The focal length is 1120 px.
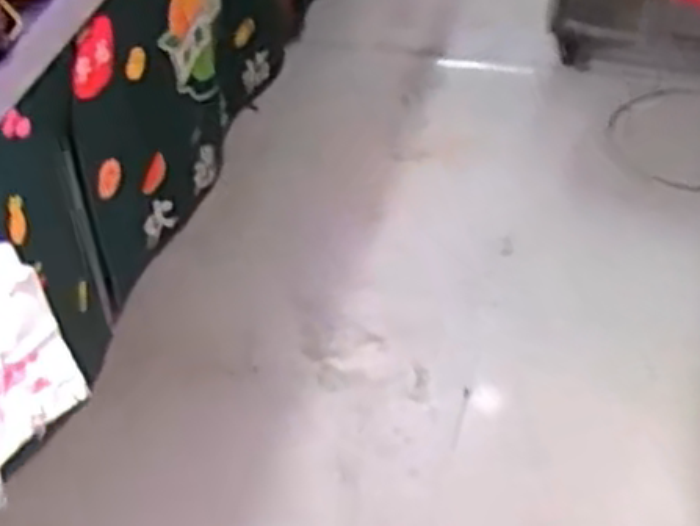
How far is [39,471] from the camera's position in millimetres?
1719

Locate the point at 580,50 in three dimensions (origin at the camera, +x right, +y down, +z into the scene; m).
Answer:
(0.493, -0.456, 2.444)

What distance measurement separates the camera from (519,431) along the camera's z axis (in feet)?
5.93

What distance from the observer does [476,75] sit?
8.111 ft

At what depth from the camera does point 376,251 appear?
2052 mm

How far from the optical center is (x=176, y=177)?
2069mm

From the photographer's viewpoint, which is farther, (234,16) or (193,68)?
(234,16)

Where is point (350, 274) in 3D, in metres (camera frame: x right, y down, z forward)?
(0.000, 0.021, 2.021)

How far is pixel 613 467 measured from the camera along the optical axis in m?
1.76

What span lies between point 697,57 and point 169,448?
1311 mm

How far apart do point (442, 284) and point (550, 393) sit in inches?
10.85

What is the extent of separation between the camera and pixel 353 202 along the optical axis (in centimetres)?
211.7

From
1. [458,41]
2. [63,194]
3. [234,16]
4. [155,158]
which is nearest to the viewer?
[63,194]

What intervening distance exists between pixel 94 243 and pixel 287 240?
1.223 ft

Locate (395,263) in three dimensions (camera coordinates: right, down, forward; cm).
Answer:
(8.1, 0.1, 203.0)

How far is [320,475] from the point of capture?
1731 mm

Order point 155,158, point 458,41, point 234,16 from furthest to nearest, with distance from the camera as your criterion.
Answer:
point 458,41 → point 234,16 → point 155,158

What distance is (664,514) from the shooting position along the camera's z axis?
5.605 feet

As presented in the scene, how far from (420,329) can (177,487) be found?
50.3 centimetres

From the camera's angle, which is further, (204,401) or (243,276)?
(243,276)

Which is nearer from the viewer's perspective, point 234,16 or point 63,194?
point 63,194

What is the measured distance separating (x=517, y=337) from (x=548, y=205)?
33.5 cm

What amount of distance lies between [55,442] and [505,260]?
2.817 feet
